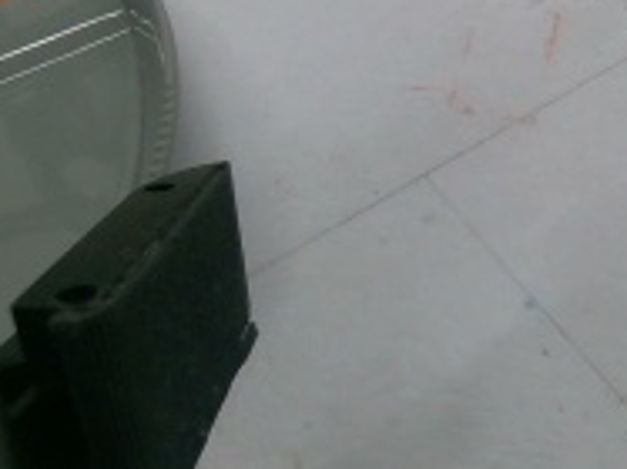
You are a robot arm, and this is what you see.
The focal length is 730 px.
The estimated depth of point (313,283) from the camera is 167 mm.
The distance from the camera to point (5,376) is 80 mm.
The real-world distance between point (407,443) and point (266,139) is approximately 86 mm.
